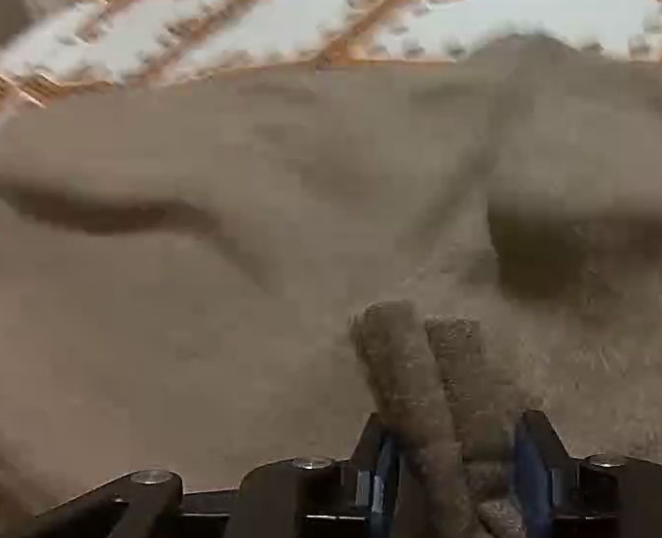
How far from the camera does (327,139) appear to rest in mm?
227

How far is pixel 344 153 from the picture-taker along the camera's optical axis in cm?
21.9

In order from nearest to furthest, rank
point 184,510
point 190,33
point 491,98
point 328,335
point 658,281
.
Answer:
point 184,510
point 658,281
point 328,335
point 491,98
point 190,33

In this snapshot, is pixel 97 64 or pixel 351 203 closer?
pixel 351 203

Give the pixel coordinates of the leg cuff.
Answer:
[428, 363]

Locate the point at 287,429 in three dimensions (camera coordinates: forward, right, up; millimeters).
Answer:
(159, -10, -35)

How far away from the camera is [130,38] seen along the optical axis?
49.6cm

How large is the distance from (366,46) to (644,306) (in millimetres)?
221

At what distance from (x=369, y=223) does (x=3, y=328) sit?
12.5cm

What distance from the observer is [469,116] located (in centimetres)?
21.2

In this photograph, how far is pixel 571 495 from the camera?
0.090 metres

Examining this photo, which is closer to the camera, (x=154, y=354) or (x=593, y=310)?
(x=593, y=310)

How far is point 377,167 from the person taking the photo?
0.686 ft

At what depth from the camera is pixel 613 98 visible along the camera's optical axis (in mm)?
211

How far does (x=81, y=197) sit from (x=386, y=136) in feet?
0.401

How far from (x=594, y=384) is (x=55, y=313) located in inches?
6.40

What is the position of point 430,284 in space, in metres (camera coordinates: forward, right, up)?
(0.172, 0.024, -0.004)

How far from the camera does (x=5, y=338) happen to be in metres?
0.217
